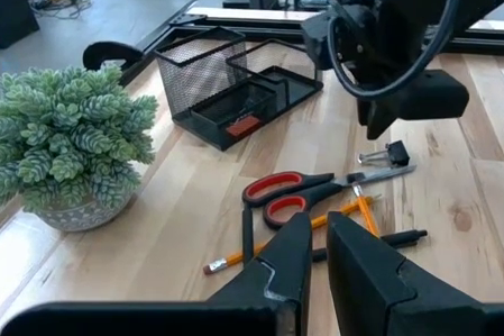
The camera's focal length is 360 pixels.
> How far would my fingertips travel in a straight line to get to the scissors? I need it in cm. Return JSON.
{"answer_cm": 27.1}
